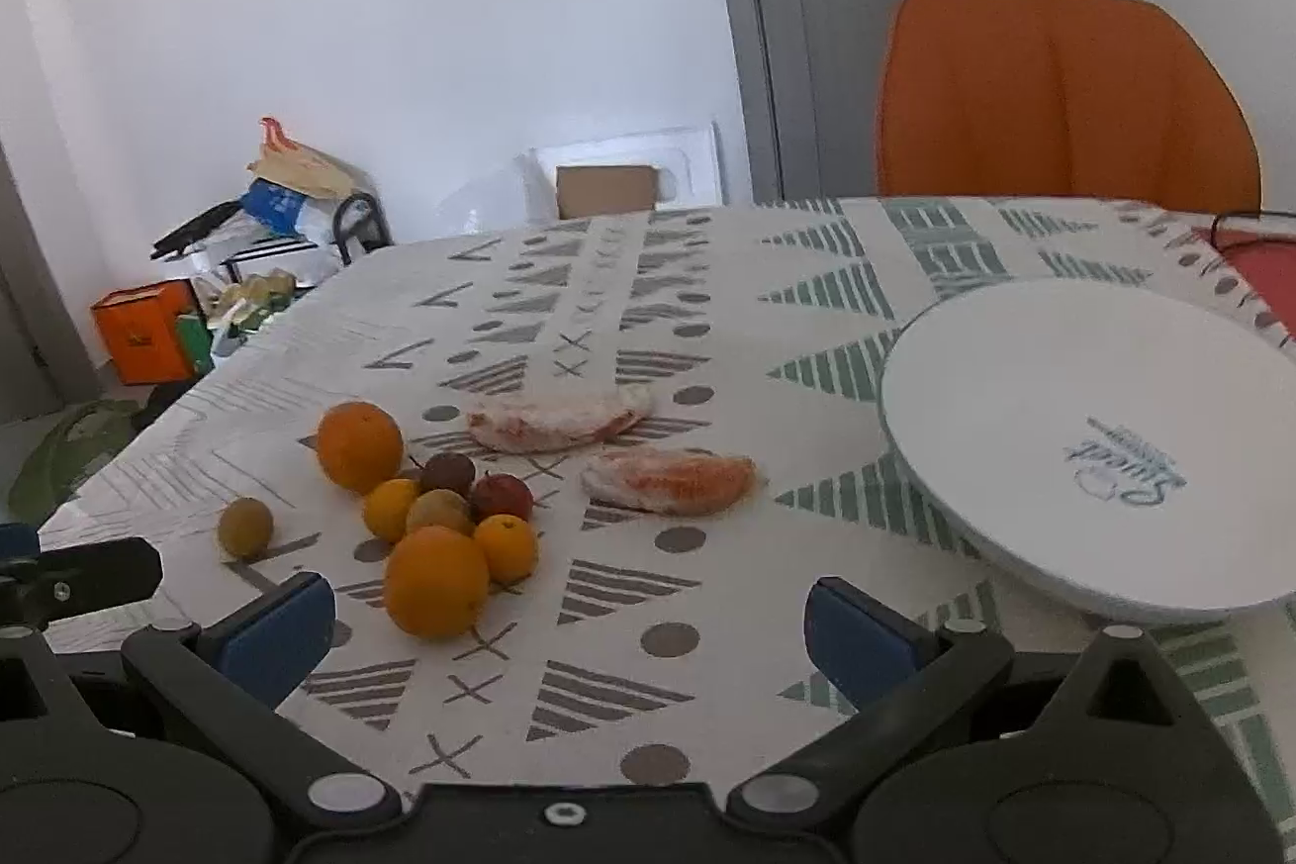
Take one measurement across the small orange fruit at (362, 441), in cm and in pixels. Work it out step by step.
Physical size: about 3.9 cm
Edges: (322, 467), (394, 422)
Size in the image = sqrt((394 - 322)^2 + (467 - 422)^2) = 85 px
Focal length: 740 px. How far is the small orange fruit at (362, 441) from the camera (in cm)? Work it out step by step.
Distance from the camera = focal length * physical size / size in the image = 740 * 3.9 / 85 = 34.0 cm
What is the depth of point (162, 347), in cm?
223.3
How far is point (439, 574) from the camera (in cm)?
23.4
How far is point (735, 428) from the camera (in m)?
0.31
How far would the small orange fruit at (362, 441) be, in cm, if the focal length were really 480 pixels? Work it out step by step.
Distance from the camera = focal length * physical size / size in the image = 480 * 3.9 / 85 = 22.0 cm
